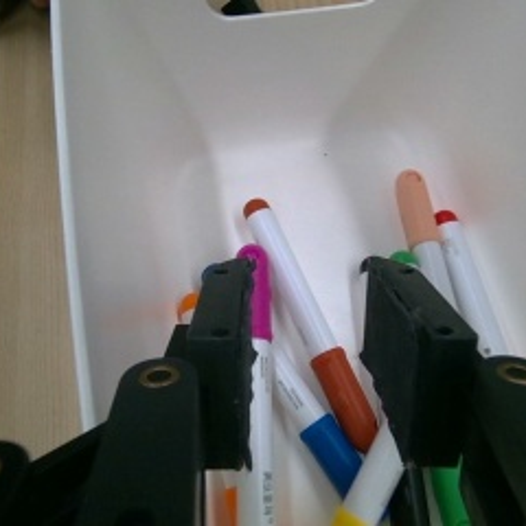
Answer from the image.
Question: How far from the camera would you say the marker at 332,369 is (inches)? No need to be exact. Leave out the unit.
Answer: 8

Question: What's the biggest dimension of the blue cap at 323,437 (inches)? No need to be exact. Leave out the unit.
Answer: 1

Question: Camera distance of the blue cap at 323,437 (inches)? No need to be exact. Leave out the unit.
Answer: 8

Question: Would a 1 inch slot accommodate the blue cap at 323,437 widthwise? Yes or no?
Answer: yes

